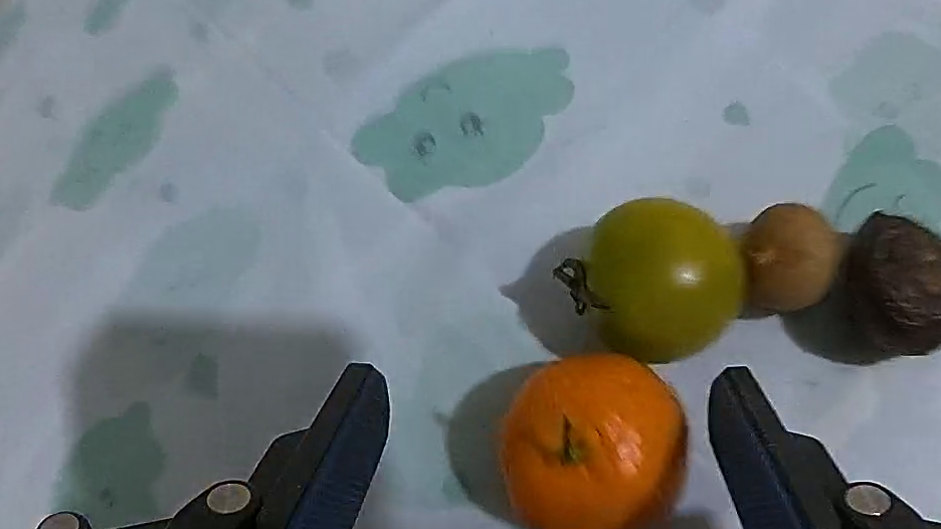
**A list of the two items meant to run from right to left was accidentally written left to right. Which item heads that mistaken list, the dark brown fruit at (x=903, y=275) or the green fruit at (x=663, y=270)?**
The green fruit

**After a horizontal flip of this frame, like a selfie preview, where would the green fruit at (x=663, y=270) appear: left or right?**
Left

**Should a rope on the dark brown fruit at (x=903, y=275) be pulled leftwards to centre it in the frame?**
Yes

